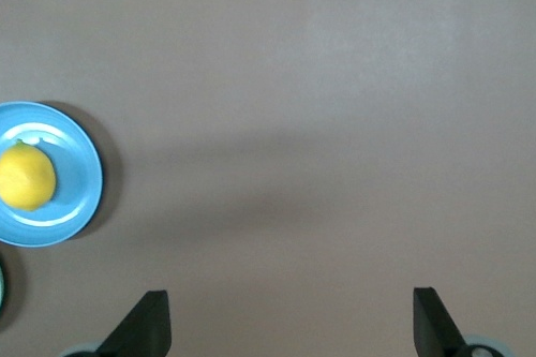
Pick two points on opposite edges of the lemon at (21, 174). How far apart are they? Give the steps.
Real size: about 7.9 cm
Opposite edges: (5, 151), (42, 204)
Size in the image = sqrt((42 - 5)^2 + (204 - 151)^2) = 65 px
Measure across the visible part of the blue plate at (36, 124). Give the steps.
Real size: about 19.5 cm
Opposite edges: (38, 104), (38, 246)
Size in the image = 246 - 104 = 142 px
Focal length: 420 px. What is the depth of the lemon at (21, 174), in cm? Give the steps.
Distance from the camera = focal length * real size / size in the image = 420 * 7.9 / 65 = 51.0 cm
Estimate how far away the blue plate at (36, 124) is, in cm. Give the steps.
Distance from the camera = focal length * real size / size in the image = 420 * 19.5 / 142 = 57.7 cm
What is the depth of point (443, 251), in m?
0.590
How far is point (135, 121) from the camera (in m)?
0.564
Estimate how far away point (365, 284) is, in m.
0.597
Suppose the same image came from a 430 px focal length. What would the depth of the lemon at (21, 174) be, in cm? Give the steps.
Distance from the camera = focal length * real size / size in the image = 430 * 7.9 / 65 = 52.3 cm
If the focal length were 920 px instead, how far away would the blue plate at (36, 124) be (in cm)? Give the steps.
Distance from the camera = focal length * real size / size in the image = 920 * 19.5 / 142 = 126.3 cm
